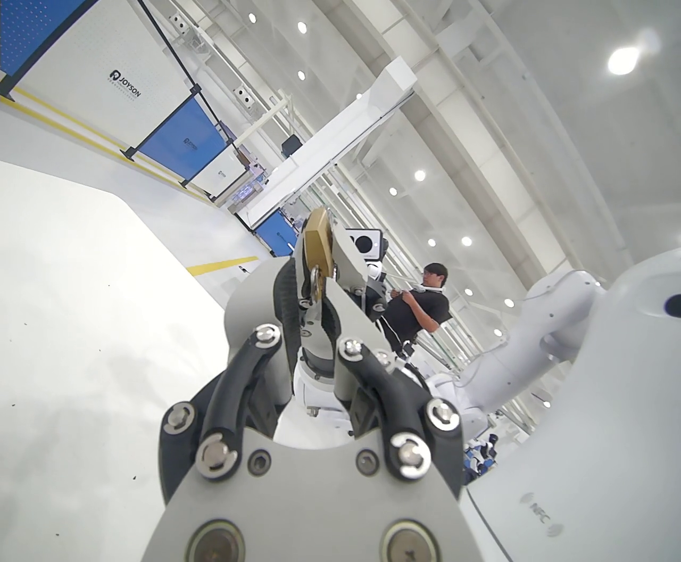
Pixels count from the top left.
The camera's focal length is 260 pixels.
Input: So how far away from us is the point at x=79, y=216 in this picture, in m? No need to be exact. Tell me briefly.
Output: Around 0.40 metres.
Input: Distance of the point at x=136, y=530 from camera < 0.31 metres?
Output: Yes.
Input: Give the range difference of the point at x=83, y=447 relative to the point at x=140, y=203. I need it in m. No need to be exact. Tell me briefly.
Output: Estimated -2.00 metres.
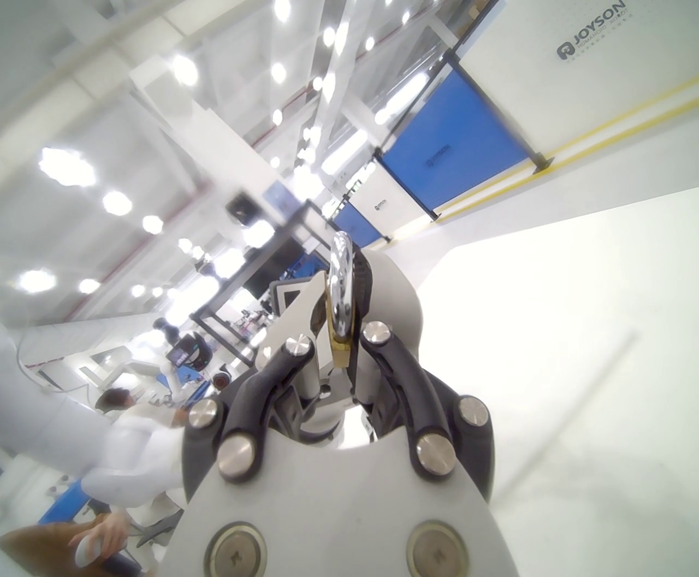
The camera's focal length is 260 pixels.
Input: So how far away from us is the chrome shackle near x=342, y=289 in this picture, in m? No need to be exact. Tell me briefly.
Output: Around 0.10 metres.
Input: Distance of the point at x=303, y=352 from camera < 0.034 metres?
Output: No.
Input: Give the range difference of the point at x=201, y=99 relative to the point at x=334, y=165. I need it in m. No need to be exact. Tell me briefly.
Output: Estimated -2.33 metres.
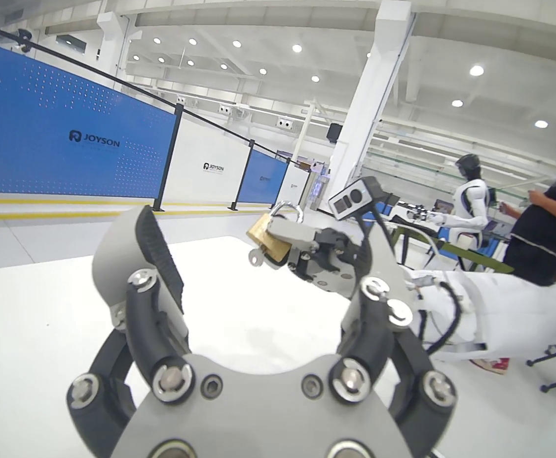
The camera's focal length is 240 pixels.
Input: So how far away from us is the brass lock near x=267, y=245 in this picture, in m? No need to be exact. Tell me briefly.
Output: Around 0.24 metres.
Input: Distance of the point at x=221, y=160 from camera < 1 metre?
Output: No.
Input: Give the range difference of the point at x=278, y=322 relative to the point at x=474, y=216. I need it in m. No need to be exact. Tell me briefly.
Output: Estimated -1.63 metres.
